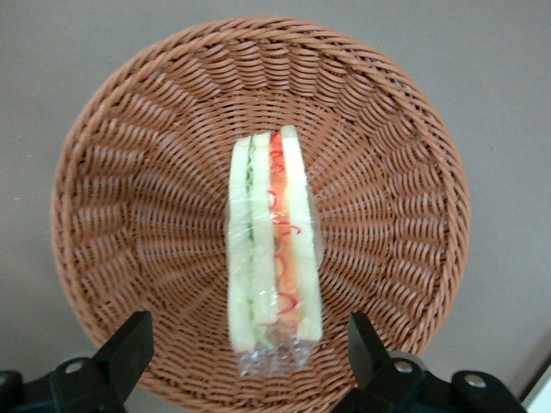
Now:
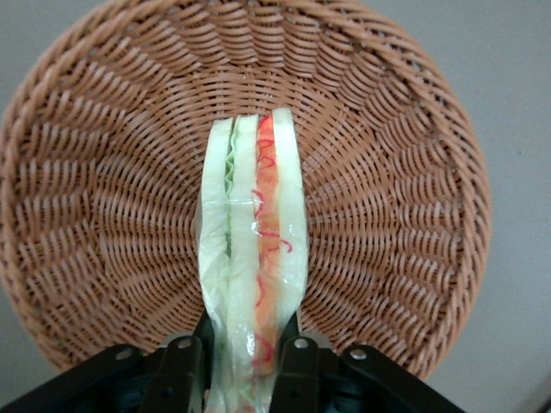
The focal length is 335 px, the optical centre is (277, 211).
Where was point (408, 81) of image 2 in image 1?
[392, 95]
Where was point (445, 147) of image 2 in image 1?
[427, 146]
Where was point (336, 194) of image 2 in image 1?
[339, 191]
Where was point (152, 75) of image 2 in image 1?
[181, 101]
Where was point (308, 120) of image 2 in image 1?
[312, 131]
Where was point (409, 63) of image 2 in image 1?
[392, 81]
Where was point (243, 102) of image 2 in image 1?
[256, 120]
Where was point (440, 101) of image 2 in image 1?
[419, 109]
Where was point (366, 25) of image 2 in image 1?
[355, 53]
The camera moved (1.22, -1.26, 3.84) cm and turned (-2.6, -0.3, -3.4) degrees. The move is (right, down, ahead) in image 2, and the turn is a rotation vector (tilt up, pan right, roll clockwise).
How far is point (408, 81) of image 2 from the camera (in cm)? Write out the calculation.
In image 1: (392, 95)
Lens distortion: small
Corrected for the turn = (392, 95) rotated by (2.6, 0.3, 3.4) degrees = (403, 85)
Disparity in x = 403 − 408 = -5 px, too small to triangulate
Depth by eye ≈ 17.5 cm
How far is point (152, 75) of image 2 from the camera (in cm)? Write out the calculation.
In image 1: (181, 101)
Lens distortion: small
Corrected for the turn = (181, 101) rotated by (2.6, 0.3, 3.4) degrees = (189, 78)
Disparity in x = 189 − 152 = 37 px
Pixels from centre = 189 − 277 = -88 px
Depth = (focal length × move right − pixels from centre × move ahead) ÷ disparity = (335 × 1.22 − (-88) × 3.84) ÷ 37 = (408.7 − (-337.92)) ÷ 37 = 746.62 ÷ 37 = 20.2 cm
